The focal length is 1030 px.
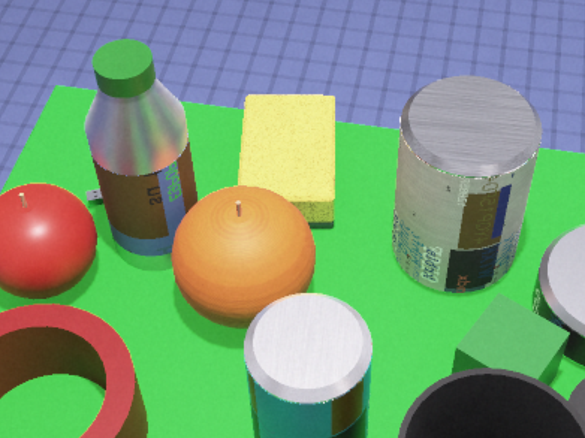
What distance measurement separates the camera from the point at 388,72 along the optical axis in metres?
1.65

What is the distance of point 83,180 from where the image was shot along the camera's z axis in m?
0.66

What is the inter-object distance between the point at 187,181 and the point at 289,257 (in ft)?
0.26

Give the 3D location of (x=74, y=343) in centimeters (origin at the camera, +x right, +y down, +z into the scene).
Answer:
(-11.3, 6.4, 53.9)

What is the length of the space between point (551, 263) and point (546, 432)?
137 millimetres

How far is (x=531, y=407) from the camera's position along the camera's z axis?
448 mm

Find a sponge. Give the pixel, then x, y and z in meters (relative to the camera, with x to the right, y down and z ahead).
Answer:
(292, 151), at (0.000, -0.041, 0.630)

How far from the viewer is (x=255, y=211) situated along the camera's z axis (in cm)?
54.5

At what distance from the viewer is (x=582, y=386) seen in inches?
21.00

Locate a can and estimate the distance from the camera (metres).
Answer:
(310,407), 0.410 metres

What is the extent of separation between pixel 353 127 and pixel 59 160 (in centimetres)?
19.4

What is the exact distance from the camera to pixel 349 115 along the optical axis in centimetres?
159.3

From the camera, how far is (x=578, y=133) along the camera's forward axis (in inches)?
61.22

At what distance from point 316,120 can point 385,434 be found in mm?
207

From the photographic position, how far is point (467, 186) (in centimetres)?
51.7

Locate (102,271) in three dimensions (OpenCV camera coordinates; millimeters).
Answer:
(-113, 31, 614)
